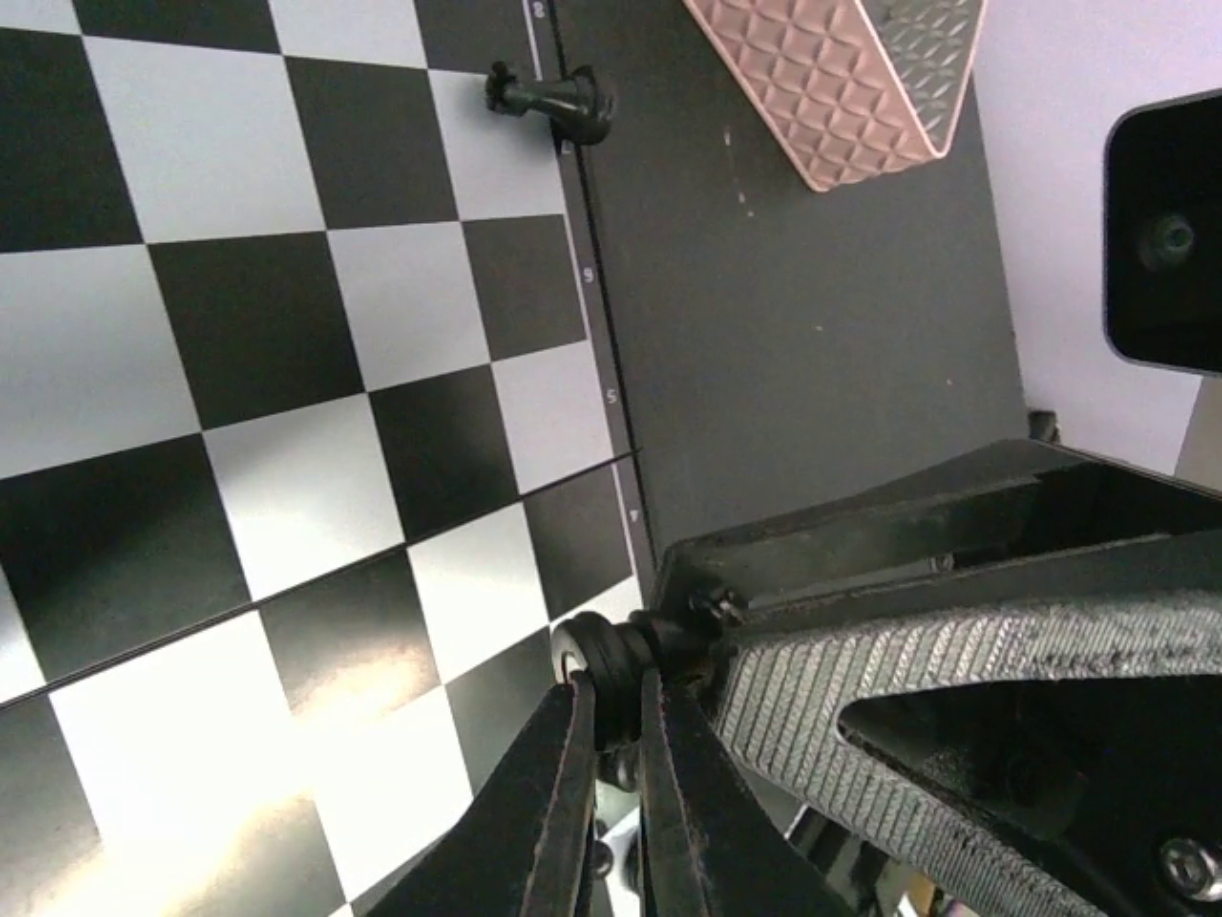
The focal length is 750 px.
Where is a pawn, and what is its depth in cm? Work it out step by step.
Pixel: (575, 104)
Edge pixels: (491, 69), (611, 117)
Size in pixels = √((611 − 491)² + (117 − 69)²) = 129 px
True size ≈ 2.9 cm
Depth = focal length × true size / size in pixels = 750 × 2.9 / 129 = 16.9 cm
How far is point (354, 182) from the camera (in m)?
0.146
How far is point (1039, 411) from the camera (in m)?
0.546
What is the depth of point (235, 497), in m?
0.131
